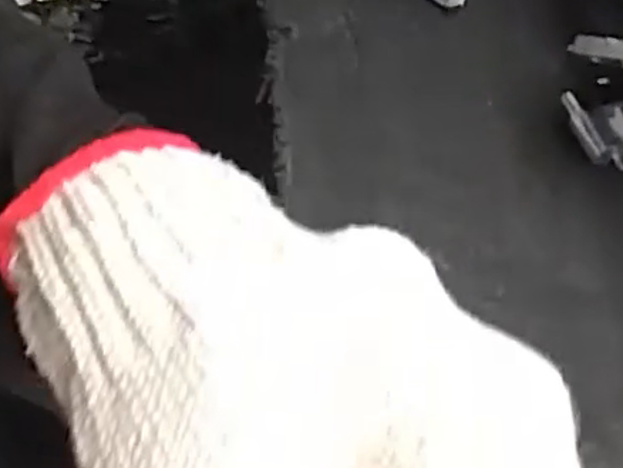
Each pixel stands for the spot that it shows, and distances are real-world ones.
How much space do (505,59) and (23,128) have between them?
0.219m

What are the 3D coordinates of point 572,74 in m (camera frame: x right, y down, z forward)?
(0.105, -0.064, 0.334)

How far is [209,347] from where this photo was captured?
0.472 ft

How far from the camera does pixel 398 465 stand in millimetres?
132

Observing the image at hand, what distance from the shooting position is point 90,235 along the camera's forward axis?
16.3 cm

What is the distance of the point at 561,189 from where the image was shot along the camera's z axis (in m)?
0.321

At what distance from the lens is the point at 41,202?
0.562ft

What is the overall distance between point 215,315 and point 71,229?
0.116 ft

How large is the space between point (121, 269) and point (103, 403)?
0.023 m

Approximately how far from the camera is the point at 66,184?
0.170 meters

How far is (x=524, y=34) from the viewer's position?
347mm

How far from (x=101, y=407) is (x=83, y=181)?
4.4 cm

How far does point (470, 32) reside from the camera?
0.356 m

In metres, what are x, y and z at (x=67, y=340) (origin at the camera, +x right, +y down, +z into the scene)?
(-0.043, 0.018, 0.158)

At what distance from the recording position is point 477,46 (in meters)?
0.352

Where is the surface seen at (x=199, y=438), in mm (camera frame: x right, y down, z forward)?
(-17, 30, 139)
